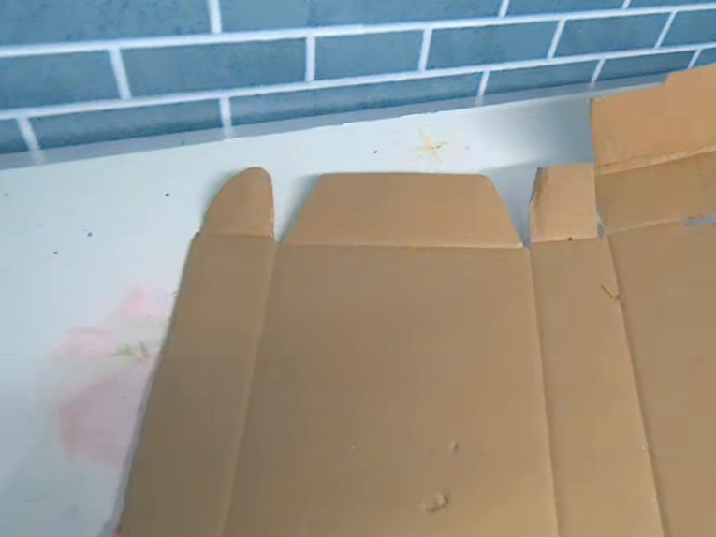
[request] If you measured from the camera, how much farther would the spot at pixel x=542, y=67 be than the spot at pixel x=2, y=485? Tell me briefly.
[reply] Around 249 mm deeper.
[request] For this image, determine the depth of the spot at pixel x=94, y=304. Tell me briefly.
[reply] Maybe 399 mm.
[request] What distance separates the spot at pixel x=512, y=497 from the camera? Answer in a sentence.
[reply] The depth is 294 mm.
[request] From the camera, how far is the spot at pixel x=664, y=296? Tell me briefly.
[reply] Around 356 mm.
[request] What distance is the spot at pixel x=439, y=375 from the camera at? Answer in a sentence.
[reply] Its depth is about 343 mm.
